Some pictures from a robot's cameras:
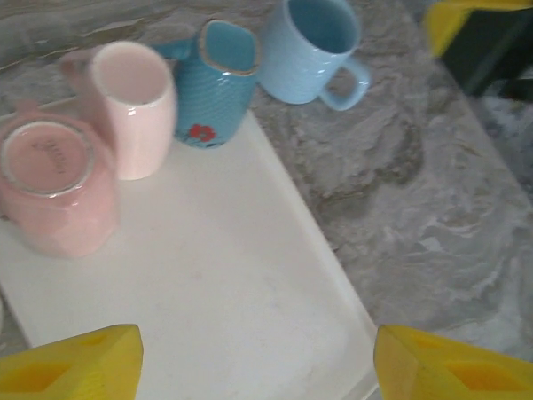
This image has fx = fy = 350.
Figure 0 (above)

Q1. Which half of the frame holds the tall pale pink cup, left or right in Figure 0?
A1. left

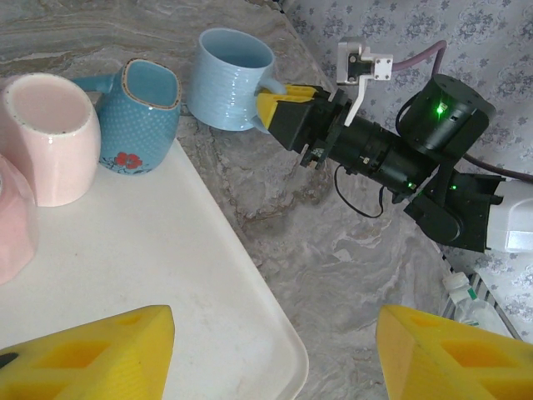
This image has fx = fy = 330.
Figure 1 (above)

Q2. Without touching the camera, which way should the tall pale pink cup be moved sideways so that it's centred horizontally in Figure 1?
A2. right

